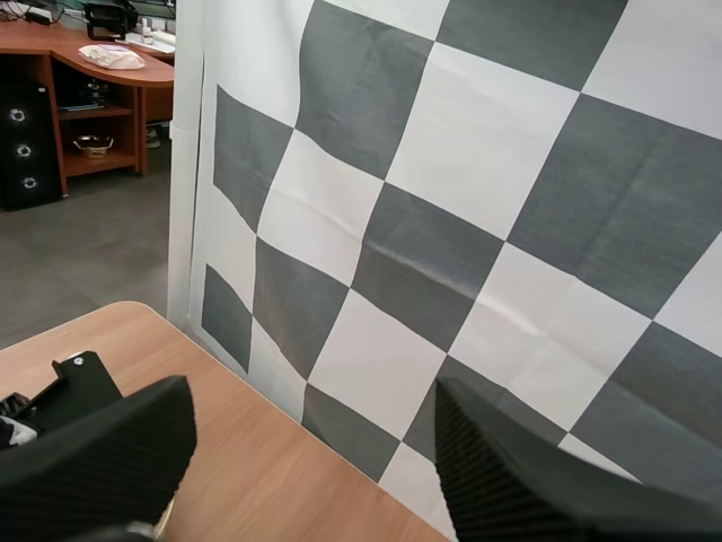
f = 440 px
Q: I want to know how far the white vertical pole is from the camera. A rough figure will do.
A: The camera is 67 cm from the white vertical pole.
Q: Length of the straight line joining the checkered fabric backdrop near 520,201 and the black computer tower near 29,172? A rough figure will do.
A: My estimate is 230 cm.
